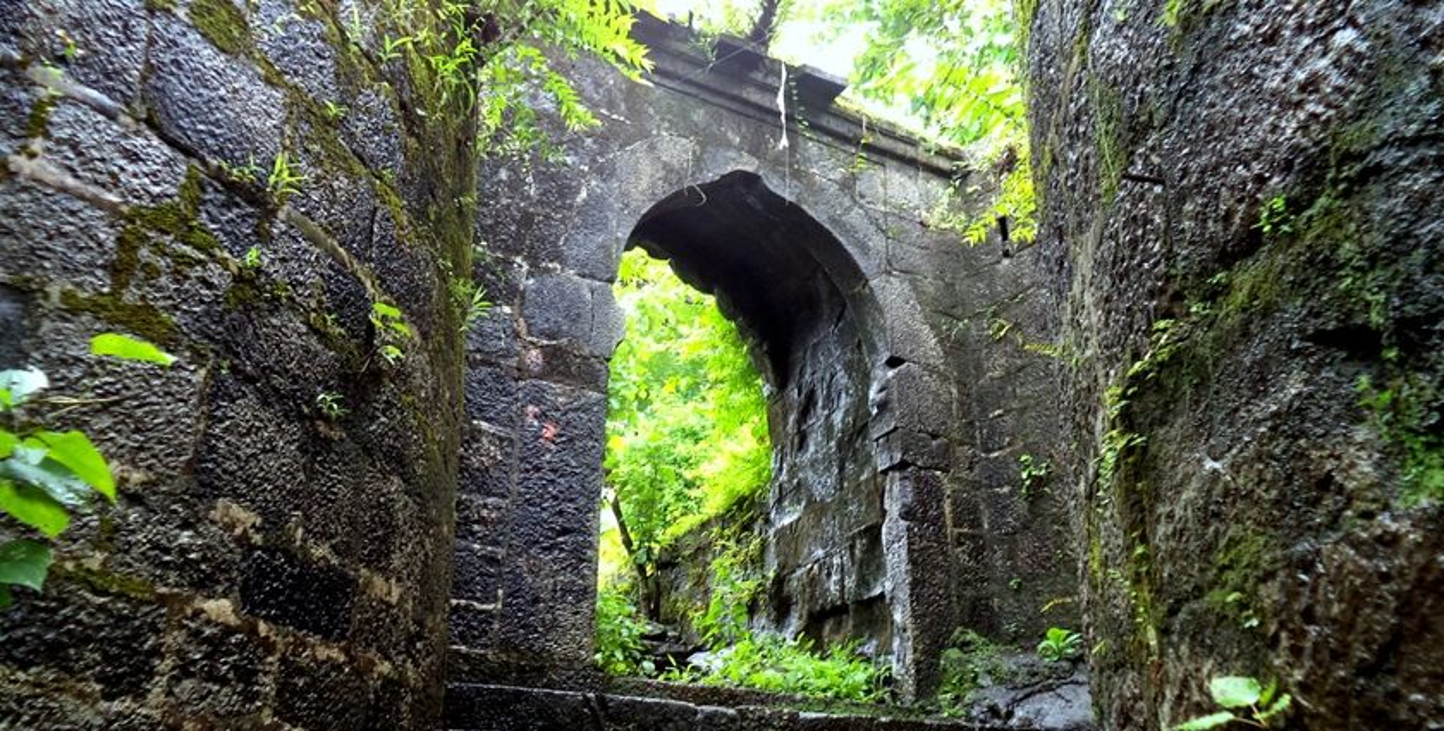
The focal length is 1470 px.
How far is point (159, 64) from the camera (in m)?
3.82
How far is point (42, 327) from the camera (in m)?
3.56
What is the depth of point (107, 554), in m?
3.56
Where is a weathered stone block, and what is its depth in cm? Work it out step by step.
Location: (212, 98)
Edge pixels: (153, 36), (272, 159)
Span in the image = √((272 − 153)² + (159 − 36)²) = 171 px
Real span ≈ 45.2 cm
Depth = focal length × real span ÷ span in the image = 1470 × 45.2 ÷ 171 = 388.6 cm
